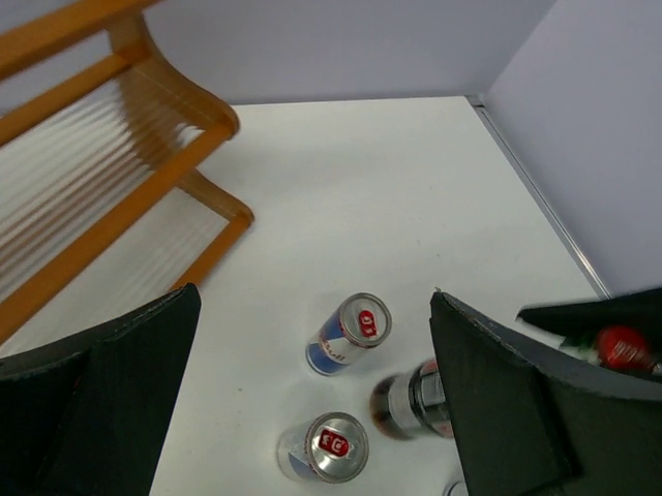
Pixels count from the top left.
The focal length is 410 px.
the can at <357, 328> observed depth ... 0.371 metres
true width of the can at <357, 328> ... 0.047 metres
